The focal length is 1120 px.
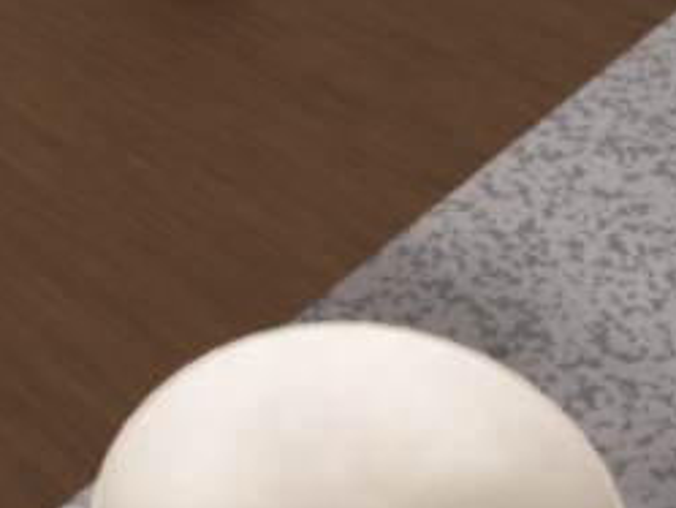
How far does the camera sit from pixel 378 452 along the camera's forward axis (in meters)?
0.464

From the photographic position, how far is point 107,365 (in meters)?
1.699

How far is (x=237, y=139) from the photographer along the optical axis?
211.1 cm

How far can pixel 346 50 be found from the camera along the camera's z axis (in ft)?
7.660

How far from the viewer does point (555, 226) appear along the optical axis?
60.0 cm

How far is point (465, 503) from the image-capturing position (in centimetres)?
45.2
